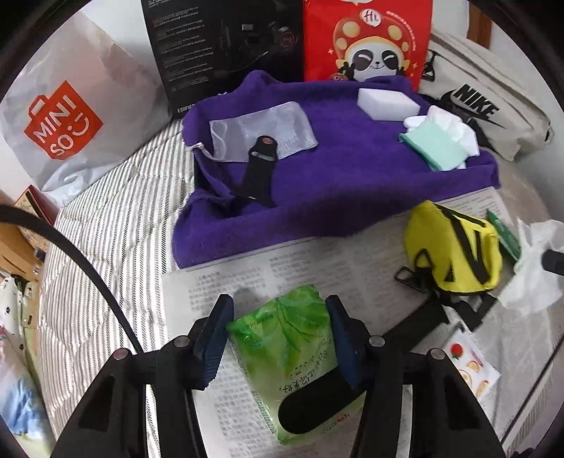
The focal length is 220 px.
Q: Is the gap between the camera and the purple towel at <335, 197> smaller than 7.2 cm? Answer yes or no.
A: No.
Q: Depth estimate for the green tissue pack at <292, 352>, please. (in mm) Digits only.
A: 91
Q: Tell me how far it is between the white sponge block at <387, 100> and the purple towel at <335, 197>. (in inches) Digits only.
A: 8.3
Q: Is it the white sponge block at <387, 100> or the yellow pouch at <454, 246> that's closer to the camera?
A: yellow pouch
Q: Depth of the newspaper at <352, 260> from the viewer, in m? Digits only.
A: 0.142
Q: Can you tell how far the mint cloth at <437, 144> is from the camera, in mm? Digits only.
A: 177
